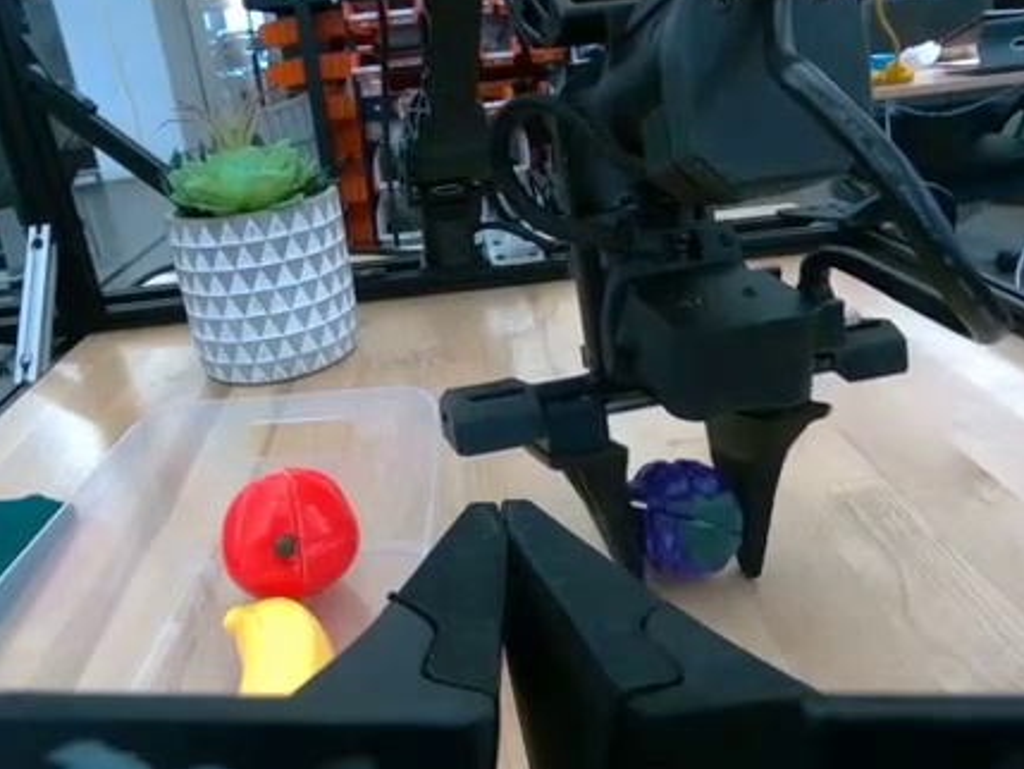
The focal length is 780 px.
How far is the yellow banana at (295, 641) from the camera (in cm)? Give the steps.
Real size ~ 3.1 cm
Opposite edges: (240, 655), (326, 634)
Size in the image = sqrt((326 - 240)**2 + (655 - 634)**2) = 89 px
Distance from the camera = focal length * real size / size in the image = 780 * 3.1 / 89 = 27.2 cm
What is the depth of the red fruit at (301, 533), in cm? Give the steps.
Real size ~ 5.5 cm
Opposite edges: (223, 533), (356, 533)
Size in the image = 356 - 223 = 133 px
Distance from the camera = focal length * real size / size in the image = 780 * 5.5 / 133 = 32.3 cm
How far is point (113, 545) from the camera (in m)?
0.408
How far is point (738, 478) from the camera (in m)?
0.318
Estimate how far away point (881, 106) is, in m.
2.125
